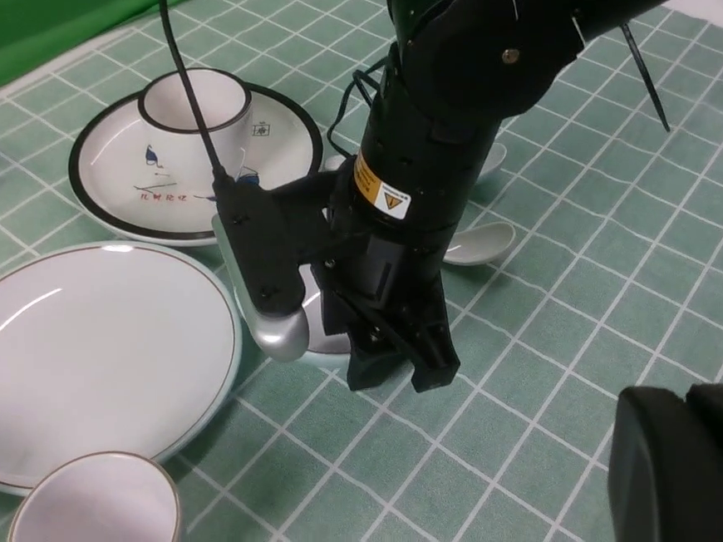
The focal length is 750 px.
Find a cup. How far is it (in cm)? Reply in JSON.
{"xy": [104, 499], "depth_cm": 36.8}
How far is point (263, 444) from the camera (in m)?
0.441
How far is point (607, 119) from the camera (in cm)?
67.0
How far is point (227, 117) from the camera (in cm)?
53.5
